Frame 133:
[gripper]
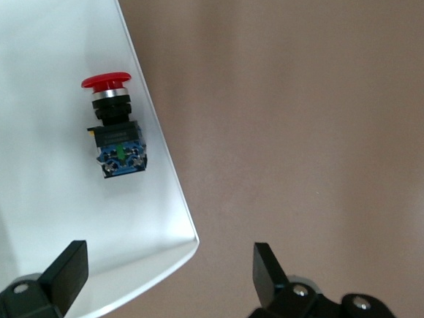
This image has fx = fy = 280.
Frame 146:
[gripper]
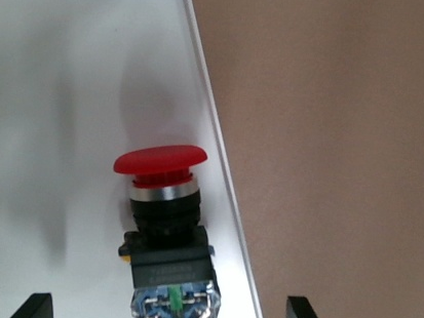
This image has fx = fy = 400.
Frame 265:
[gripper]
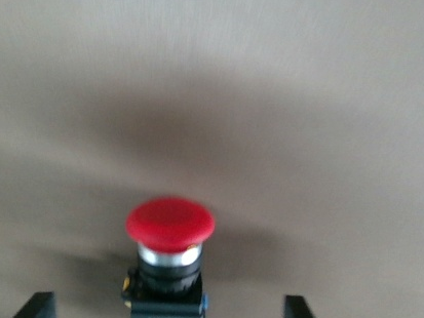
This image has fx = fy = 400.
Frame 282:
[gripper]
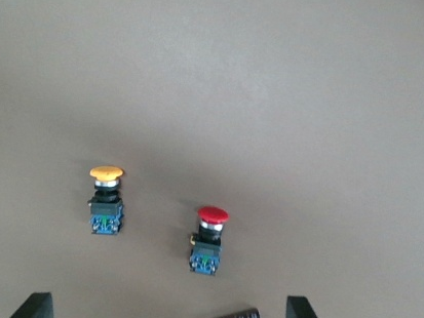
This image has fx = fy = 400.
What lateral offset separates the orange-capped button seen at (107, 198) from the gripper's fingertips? The sideways correction needed to align the end effector with the orange-capped button seen at (107, 198) is 3.8 inches to the left.
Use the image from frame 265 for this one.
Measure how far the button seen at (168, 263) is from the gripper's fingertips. The distance separating the button seen at (168, 263) from the fingertips is 0.7 inches.
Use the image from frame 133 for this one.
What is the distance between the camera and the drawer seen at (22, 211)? As far as I can tell, the drawer seen at (22, 211) is 9.6 inches from the camera.
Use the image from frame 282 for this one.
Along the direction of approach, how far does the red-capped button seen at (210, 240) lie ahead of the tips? Projected onto the approach axis, the distance from the fingertips to the red-capped button seen at (210, 240) comes to 12.4 inches.
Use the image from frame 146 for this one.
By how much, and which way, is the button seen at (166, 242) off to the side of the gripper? Centering the tool tip on the button seen at (166, 242) calls for a sideways translation of 0.1 inches to the left.
